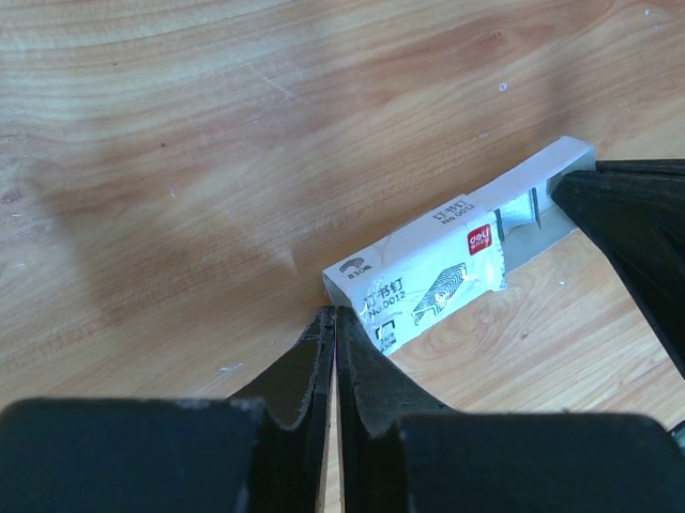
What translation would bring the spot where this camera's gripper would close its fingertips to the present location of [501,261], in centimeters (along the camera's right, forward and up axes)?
(5.5, 0.3, 1.7)

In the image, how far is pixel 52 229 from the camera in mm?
110

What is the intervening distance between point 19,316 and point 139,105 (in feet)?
0.198

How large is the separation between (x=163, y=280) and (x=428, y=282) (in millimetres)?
77

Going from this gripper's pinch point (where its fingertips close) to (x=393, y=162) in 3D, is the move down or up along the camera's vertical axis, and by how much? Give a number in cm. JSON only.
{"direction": "up", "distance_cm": 4.8}

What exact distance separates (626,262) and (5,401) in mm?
188

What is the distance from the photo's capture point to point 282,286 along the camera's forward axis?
14.2 cm

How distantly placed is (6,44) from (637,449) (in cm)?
12.5

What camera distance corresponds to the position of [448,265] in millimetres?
142

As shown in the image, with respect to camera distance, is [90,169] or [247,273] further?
[247,273]

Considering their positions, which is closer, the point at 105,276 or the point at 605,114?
the point at 105,276

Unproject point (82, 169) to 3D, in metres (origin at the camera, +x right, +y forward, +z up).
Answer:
(-0.062, 0.109, 0.021)

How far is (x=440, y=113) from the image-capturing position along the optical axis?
14.6 centimetres

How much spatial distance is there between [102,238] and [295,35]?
0.235 feet

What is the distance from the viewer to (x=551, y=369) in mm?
218

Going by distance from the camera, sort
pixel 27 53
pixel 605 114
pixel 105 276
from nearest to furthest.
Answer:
pixel 27 53 < pixel 105 276 < pixel 605 114

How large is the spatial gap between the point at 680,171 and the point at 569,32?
0.199 feet

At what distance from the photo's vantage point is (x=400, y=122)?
0.462ft

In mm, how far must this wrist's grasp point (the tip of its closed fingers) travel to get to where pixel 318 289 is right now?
10

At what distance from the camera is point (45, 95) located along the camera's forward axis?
10.1cm

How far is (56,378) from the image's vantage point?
4.79 inches

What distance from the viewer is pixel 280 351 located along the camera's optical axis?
0.490 feet

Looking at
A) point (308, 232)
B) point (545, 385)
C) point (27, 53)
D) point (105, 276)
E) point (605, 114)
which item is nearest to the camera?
point (27, 53)

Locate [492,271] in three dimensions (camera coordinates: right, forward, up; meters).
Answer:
(0.049, 0.151, -0.005)

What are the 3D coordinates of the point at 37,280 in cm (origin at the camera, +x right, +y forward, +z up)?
(-7.5, 11.2, -0.6)

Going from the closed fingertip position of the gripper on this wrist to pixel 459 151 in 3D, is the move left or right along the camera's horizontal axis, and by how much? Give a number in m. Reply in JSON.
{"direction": "right", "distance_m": 0.042}
